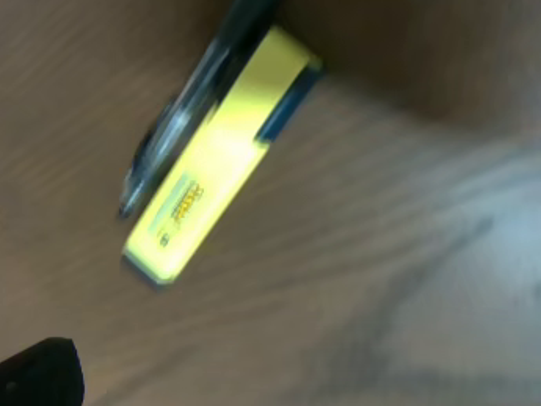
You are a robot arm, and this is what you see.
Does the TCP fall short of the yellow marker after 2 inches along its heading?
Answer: Yes.
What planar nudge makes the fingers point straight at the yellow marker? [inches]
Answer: left 0.9, up 0.5
